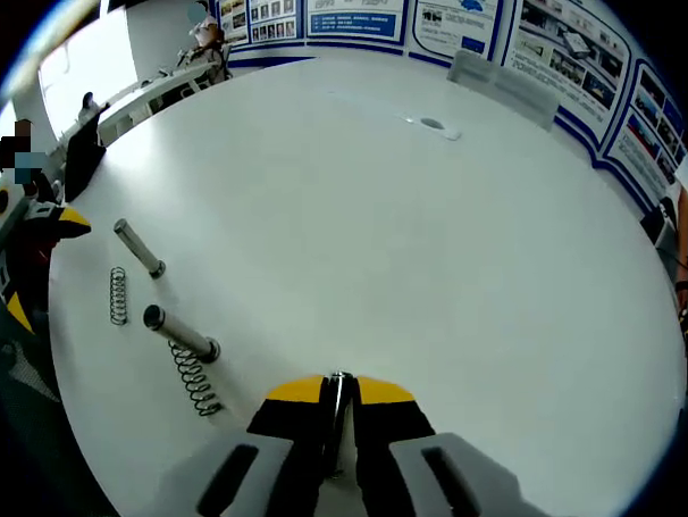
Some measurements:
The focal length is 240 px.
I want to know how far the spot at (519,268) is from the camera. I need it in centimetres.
approx. 17 cm
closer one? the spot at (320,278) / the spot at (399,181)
the spot at (320,278)
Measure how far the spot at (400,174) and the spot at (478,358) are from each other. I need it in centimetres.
approx. 18 cm
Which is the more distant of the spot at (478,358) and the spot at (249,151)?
the spot at (249,151)
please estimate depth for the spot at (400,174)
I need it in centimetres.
approx. 23 cm
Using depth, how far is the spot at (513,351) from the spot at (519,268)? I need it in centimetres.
approx. 8 cm
